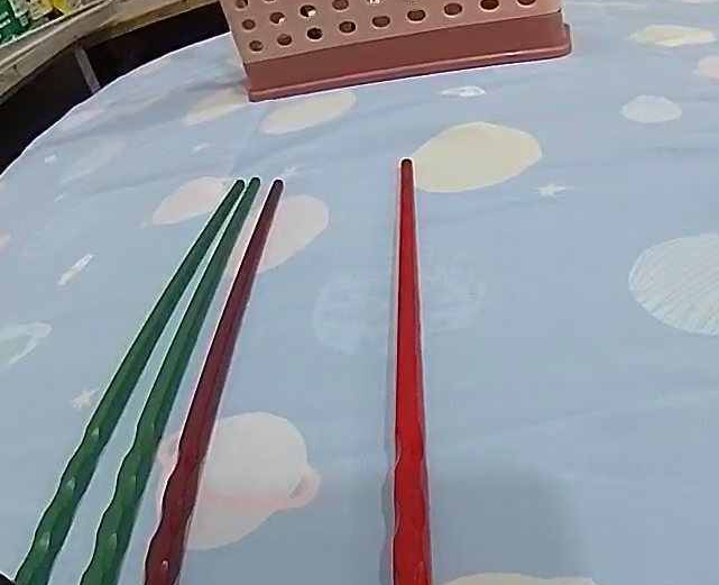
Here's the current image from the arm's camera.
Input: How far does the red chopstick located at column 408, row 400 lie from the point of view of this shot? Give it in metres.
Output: 0.166 m, roughly.
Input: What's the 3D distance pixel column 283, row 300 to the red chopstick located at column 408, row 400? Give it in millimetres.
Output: Just about 69 mm.
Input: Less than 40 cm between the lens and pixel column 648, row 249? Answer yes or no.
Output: Yes
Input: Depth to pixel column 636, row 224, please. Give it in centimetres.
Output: It's roughly 20.6 cm from the lens.
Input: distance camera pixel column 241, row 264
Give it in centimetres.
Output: 24.2 cm from the camera.
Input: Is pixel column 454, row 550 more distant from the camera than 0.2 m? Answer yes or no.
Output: No
